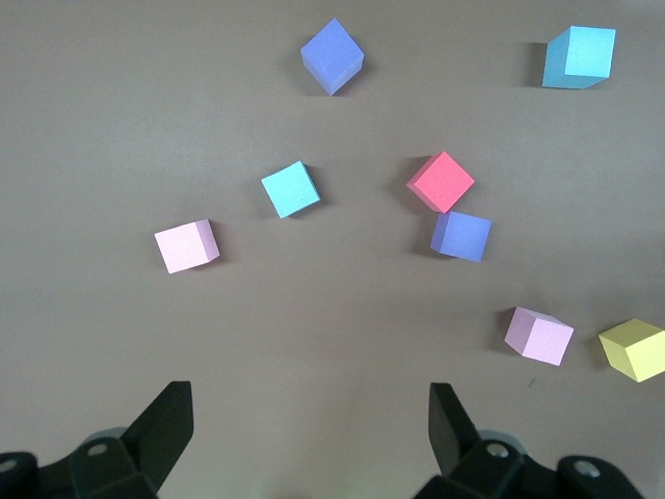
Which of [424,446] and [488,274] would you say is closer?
[488,274]

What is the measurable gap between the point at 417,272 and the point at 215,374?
1.195ft

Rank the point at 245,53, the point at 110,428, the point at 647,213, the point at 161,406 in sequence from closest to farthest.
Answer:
the point at 161,406 → the point at 245,53 → the point at 647,213 → the point at 110,428

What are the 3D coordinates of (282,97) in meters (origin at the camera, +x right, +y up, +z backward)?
(-0.079, 0.231, -0.592)

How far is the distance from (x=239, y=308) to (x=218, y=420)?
0.20m

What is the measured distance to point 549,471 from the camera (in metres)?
0.10

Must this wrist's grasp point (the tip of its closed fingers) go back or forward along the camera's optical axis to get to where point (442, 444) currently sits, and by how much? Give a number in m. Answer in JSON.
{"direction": "back", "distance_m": 0.030}

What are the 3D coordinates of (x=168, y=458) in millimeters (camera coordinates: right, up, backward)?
(-54, -67, -130)

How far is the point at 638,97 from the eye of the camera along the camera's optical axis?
23.43 inches

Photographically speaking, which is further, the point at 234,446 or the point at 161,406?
the point at 234,446

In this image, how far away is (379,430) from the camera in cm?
67.0

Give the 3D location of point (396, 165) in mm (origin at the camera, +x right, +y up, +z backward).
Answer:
(92, 133, -608)

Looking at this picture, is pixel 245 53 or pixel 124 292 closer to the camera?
pixel 245 53

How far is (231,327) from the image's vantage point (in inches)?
25.29

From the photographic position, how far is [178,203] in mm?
613

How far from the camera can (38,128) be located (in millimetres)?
596

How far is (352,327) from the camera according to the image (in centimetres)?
64.4

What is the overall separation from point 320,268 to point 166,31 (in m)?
0.41

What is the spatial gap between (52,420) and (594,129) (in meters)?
0.98

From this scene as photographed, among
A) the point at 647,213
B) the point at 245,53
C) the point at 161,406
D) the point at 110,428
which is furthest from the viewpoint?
the point at 110,428

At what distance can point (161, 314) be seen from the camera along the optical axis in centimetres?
63.8

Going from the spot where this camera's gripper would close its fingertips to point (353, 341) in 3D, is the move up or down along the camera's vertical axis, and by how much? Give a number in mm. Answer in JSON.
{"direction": "down", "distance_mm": 78}

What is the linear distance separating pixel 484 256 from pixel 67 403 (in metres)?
0.72

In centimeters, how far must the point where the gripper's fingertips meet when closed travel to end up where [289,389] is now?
52.3

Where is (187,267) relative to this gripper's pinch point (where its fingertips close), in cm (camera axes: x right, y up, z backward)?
(-19.8, 4.3, -40.2)

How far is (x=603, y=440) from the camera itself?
677mm

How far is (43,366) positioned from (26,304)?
10.6cm
